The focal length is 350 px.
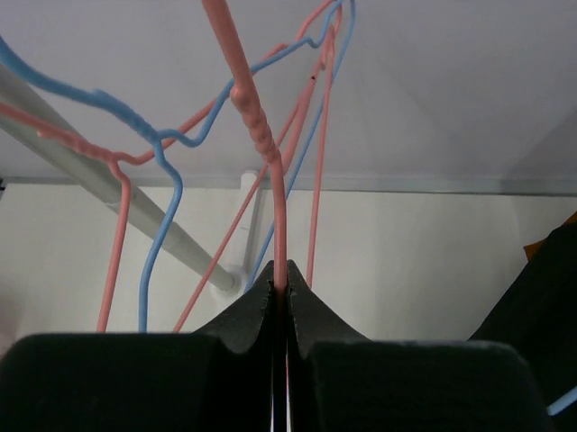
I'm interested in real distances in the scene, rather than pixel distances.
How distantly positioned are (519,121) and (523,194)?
0.143m

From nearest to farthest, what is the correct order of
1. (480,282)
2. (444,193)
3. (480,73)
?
(480,73) → (480,282) → (444,193)

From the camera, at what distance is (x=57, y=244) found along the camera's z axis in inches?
24.24

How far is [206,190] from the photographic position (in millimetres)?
601

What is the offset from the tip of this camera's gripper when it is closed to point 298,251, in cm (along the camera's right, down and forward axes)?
(1.9, 2.8, 37.9)

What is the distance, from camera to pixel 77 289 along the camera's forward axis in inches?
22.57

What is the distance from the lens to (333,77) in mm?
371

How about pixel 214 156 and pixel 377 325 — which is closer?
pixel 377 325

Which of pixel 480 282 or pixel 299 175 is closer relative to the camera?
pixel 480 282

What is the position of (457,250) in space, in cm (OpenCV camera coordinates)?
(23.4, 4.4, 48.7)

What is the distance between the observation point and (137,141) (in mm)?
532

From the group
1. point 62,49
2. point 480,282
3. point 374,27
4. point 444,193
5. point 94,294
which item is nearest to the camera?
point 374,27

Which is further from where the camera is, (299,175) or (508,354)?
(299,175)

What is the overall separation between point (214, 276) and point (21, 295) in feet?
1.340

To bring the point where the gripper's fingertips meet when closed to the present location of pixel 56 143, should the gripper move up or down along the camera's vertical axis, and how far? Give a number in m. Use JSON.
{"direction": "up", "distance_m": 0.054}

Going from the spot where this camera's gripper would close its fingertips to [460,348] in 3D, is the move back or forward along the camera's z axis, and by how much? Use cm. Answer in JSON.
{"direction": "back", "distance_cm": 11.5}

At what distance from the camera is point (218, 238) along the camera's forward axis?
1.842 ft

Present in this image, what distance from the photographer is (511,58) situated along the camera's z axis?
331 millimetres

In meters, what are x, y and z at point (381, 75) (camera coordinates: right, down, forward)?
(0.097, -0.150, 0.365)

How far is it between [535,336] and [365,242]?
277mm

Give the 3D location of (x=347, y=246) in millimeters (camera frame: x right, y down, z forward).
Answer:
(87, 40, 518)

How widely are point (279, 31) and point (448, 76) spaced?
177 millimetres

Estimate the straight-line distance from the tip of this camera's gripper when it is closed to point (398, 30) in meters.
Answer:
0.272

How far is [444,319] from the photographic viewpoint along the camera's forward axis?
0.456 meters

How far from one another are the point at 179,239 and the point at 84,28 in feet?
0.791

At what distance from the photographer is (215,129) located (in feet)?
1.585

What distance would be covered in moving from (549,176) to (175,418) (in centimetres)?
61.8
